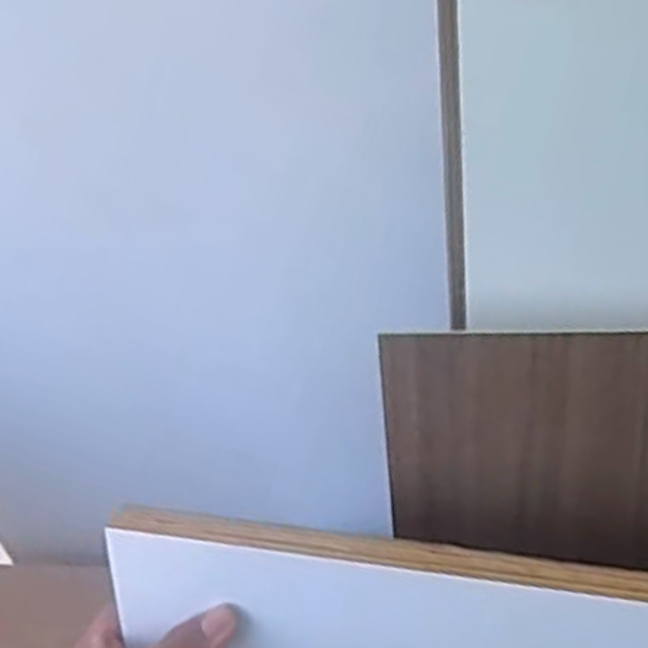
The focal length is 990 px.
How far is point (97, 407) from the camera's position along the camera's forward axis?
36.08 inches

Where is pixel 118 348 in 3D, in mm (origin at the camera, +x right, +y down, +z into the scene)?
(-179, 21, 885)

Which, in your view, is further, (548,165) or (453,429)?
(453,429)

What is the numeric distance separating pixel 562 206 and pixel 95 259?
47.4cm

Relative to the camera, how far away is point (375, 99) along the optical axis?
777 millimetres

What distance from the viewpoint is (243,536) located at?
1.669 feet

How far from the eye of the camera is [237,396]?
89.3 centimetres

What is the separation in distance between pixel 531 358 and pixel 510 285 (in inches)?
1.49

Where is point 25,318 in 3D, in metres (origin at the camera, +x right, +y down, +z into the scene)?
(-0.252, -0.004, 0.862)

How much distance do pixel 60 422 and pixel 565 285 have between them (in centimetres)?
58.6

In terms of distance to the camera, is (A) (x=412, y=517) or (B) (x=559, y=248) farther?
(A) (x=412, y=517)

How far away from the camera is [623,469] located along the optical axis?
1.647 feet

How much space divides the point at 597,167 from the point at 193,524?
0.27m

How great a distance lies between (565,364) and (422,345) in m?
0.07

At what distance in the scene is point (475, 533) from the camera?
0.54m

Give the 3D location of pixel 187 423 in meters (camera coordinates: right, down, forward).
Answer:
(-0.124, 0.091, 0.917)

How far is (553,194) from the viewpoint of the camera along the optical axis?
46.2 centimetres

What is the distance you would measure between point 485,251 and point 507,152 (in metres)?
0.05

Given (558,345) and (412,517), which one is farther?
(412,517)

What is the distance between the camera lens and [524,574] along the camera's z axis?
0.47 meters

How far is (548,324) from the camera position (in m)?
0.48
